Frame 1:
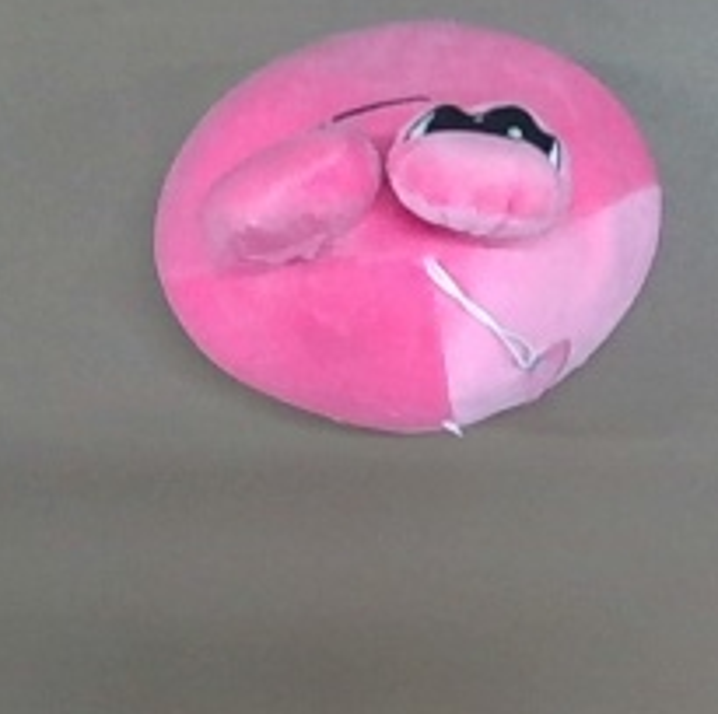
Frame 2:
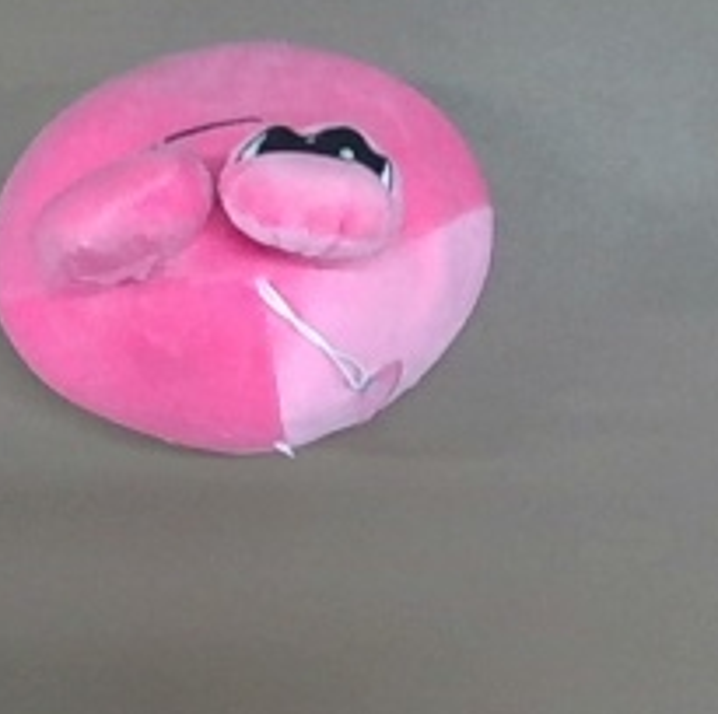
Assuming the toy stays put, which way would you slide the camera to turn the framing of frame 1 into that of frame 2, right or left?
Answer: Right
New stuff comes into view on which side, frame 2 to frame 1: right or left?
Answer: Left
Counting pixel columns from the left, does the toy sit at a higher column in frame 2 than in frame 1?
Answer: No
